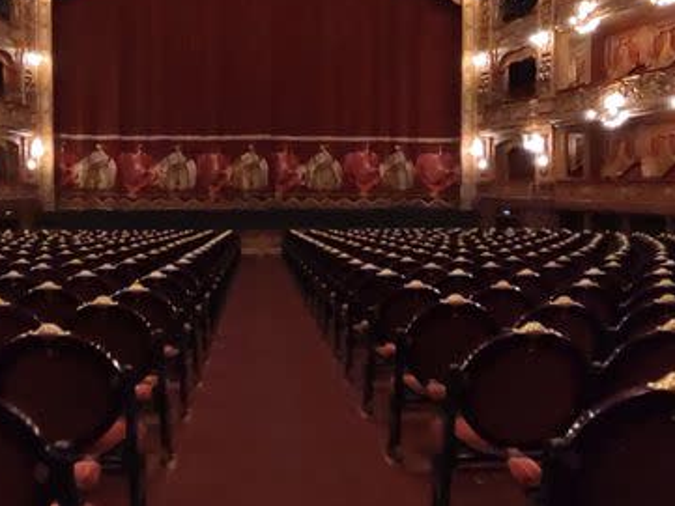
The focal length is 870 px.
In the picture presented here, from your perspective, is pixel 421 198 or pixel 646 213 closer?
pixel 646 213

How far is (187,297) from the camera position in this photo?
6.37 meters

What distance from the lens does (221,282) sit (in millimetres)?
9928

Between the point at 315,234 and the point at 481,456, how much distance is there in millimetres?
12615

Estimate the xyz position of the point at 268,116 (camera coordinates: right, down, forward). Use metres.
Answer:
(-1.97, -3.85, 24.29)

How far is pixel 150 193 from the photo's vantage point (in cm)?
2316

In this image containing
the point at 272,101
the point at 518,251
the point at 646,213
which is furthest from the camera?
the point at 272,101

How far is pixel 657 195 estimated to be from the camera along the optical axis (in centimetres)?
1650

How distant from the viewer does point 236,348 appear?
805 centimetres

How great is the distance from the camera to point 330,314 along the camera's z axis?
8.50 m

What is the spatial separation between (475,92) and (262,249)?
7661mm

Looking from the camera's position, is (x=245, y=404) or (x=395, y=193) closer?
(x=245, y=404)

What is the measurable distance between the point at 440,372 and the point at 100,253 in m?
4.96

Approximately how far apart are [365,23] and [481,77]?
362cm

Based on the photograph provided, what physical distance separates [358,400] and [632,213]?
532 inches

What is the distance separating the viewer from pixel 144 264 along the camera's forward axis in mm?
7143

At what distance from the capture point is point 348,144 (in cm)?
2450

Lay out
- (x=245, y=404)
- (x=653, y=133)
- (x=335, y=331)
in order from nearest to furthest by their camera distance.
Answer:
1. (x=245, y=404)
2. (x=335, y=331)
3. (x=653, y=133)

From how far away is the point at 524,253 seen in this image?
8643mm

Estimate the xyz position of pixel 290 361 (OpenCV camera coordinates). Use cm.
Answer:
(-41, 91, 740)

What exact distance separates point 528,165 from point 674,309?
20.7 meters

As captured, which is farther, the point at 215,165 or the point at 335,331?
the point at 215,165

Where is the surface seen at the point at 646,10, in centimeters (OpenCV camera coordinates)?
(692, -551, 2002)
